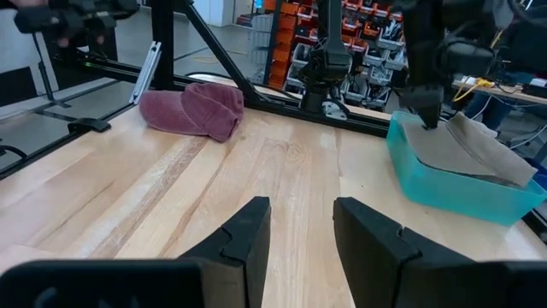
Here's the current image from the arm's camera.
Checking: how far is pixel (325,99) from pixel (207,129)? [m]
0.286

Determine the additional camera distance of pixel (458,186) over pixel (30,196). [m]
0.092

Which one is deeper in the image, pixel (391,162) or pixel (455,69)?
pixel (391,162)

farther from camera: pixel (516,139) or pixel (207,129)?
pixel (516,139)

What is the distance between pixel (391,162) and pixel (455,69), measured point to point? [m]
0.206

